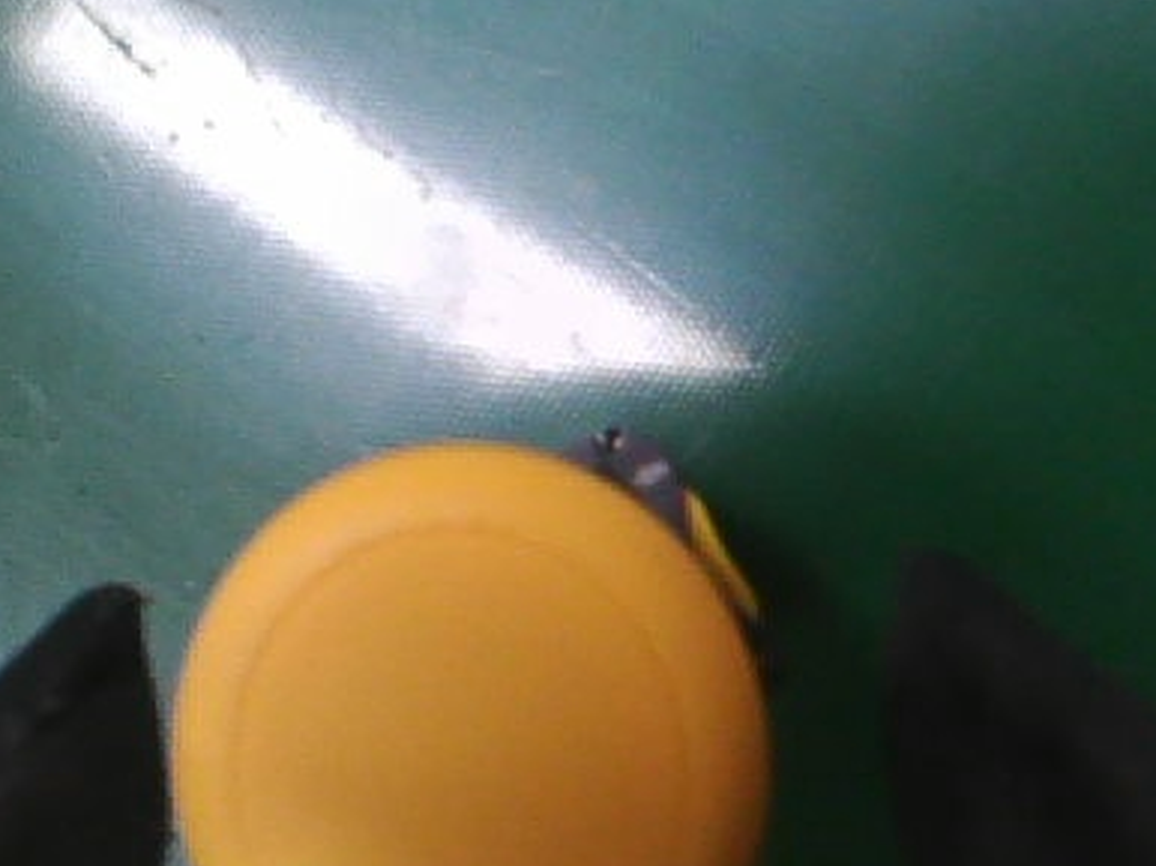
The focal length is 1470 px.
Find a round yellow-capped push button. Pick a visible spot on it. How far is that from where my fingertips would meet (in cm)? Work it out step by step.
Where the fingertips would meet: pixel (544, 687), depth: about 11.7 cm
Round yellow-capped push button: pixel (471, 729), depth: about 9.4 cm
Forward = object depth - fingertip depth = 9.4 - 11.7 = -2.3 cm
Right of the fingertips: about -0.5 cm
Down from the fingertips: about -0.3 cm
Straight-line distance = sqrt(forward^2 + right^2 + down^2) = sqrt((-2.3)^2 + (-0.5)^2 + (-0.3)^2) = 2.4 cm
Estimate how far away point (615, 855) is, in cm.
9.4
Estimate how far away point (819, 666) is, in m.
0.164
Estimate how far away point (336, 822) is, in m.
0.095
